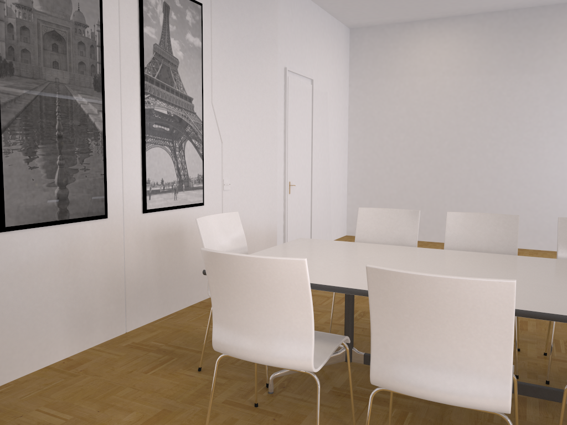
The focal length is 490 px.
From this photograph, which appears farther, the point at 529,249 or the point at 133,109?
the point at 529,249

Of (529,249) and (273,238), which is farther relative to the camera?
(529,249)

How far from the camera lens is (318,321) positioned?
3950 mm

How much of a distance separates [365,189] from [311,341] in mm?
6587

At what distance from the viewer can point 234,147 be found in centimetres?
489

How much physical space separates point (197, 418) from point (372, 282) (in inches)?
51.9

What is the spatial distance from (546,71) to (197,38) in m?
5.29

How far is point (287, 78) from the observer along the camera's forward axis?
6.18m

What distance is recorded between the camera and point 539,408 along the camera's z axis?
258 cm

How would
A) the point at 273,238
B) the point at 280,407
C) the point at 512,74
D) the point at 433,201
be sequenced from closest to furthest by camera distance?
the point at 280,407, the point at 273,238, the point at 512,74, the point at 433,201

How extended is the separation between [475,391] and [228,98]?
372 cm

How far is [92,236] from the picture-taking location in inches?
132

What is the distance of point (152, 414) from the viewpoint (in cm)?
249

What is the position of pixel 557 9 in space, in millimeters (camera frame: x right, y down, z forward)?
(3847, -2701, 6884)

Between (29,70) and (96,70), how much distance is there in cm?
50

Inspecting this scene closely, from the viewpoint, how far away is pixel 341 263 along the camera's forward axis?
2.71 m

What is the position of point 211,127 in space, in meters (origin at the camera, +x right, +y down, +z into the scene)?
(-0.67, -0.69, 4.52)

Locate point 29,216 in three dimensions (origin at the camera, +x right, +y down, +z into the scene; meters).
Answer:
(-1.50, 0.08, 2.89)

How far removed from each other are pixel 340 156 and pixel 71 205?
550 cm

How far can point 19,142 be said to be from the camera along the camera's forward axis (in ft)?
9.24

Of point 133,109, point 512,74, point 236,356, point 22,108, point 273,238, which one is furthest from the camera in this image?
point 512,74

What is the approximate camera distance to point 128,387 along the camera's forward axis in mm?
2787

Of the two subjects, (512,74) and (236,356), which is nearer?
(236,356)
